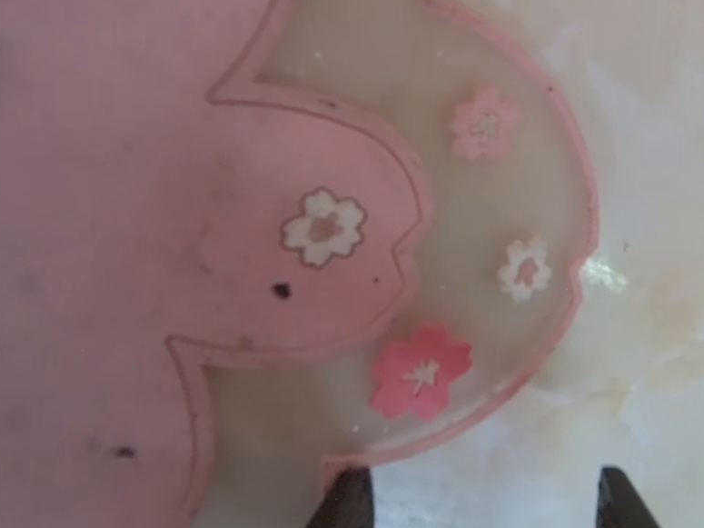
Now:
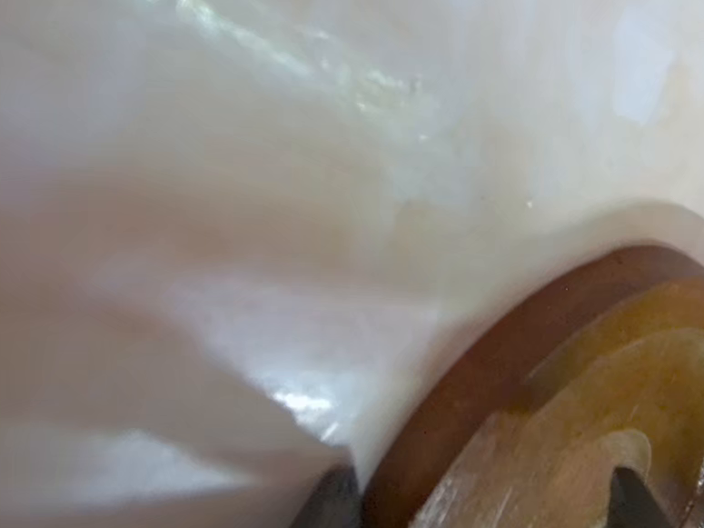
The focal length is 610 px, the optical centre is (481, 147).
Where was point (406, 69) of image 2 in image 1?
out of view
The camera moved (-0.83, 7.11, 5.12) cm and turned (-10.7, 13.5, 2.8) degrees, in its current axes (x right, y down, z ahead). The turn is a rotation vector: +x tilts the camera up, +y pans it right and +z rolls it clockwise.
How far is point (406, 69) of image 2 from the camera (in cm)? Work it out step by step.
Match in image 1: out of view, so can't triangulate
Depth: about 7.7 cm
